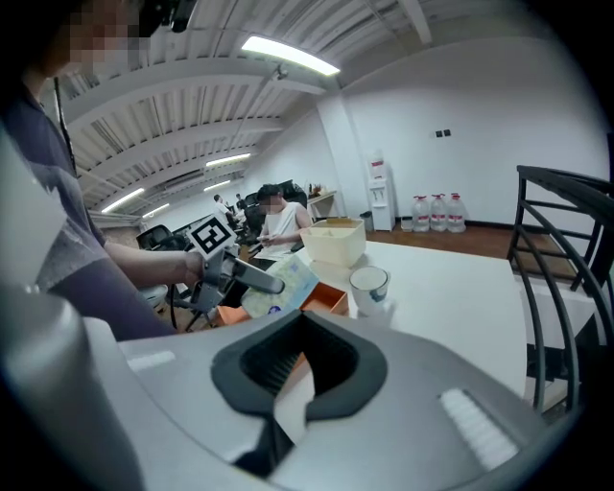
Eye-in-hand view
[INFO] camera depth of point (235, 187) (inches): 184.2
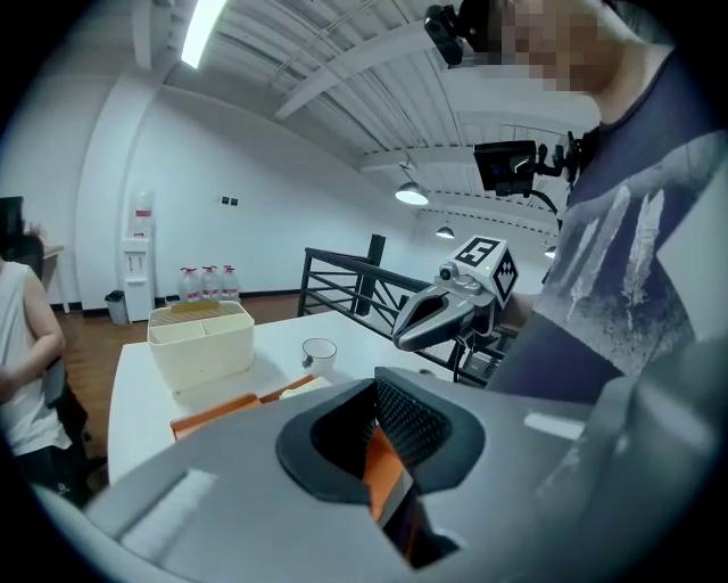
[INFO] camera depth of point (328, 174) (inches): 99.2
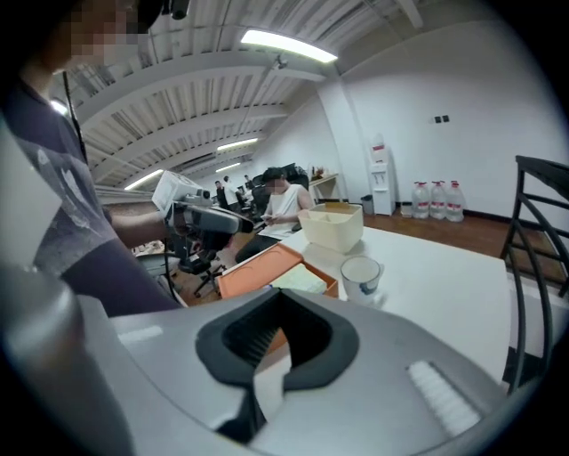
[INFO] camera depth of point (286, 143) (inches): 135.4
